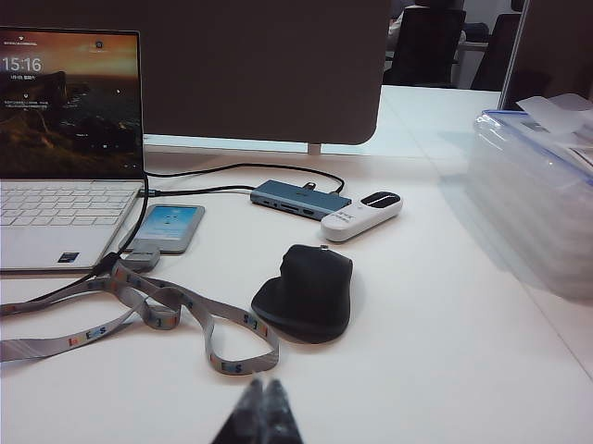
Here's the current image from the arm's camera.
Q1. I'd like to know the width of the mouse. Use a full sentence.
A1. The estimated width of the mouse is 6.6 cm.

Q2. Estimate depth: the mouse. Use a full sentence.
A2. The estimated depth of the mouse from the camera is 33.3 cm.

